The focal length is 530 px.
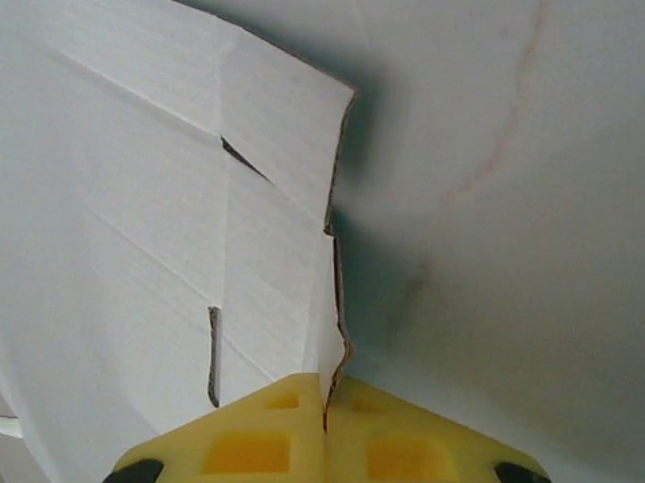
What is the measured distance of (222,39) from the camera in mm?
95

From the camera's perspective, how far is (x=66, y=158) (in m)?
0.160

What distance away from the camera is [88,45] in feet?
0.414

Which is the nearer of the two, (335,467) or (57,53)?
(335,467)

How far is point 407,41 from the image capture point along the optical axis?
0.237ft

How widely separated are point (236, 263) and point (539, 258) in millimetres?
68

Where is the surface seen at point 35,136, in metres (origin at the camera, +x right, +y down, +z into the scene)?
(-0.093, -0.034, 0.169)

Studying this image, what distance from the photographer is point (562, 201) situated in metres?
0.067

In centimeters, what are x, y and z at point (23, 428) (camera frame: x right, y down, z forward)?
(-21.8, 13.6, 38.9)

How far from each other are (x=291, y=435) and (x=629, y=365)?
4.6 centimetres

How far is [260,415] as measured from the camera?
0.077 metres

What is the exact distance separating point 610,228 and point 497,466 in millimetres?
32

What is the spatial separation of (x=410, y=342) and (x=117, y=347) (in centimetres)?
13.4

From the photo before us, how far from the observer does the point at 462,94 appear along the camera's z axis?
2.76 inches

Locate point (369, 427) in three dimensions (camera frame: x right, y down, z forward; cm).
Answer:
(0.6, 2.5, 7.4)

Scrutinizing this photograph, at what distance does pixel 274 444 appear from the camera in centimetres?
7.3

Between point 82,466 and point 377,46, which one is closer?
point 377,46

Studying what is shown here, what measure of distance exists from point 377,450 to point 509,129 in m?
0.046

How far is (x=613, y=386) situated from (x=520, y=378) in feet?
0.044

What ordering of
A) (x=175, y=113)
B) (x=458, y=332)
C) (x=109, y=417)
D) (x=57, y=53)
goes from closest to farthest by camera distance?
(x=458, y=332) < (x=175, y=113) < (x=57, y=53) < (x=109, y=417)

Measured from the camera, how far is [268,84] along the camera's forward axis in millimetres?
91

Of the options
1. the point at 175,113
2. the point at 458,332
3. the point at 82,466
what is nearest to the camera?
the point at 458,332

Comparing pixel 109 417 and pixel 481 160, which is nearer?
pixel 481 160
